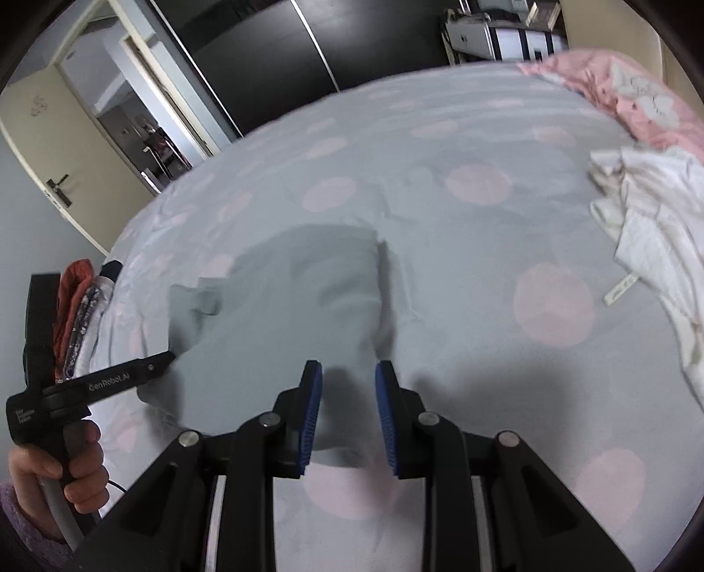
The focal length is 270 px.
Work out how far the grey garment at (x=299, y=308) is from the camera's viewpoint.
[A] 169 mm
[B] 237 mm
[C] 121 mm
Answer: A
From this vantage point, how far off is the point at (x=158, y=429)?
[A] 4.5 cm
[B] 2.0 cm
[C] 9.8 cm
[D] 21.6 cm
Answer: D
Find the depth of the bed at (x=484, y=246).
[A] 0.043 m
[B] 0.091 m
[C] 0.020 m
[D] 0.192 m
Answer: D
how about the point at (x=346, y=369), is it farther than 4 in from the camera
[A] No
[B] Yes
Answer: B
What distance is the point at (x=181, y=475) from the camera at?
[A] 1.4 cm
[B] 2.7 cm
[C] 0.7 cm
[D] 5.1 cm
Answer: D
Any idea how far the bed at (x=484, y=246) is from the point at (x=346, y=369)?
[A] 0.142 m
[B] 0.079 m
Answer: A
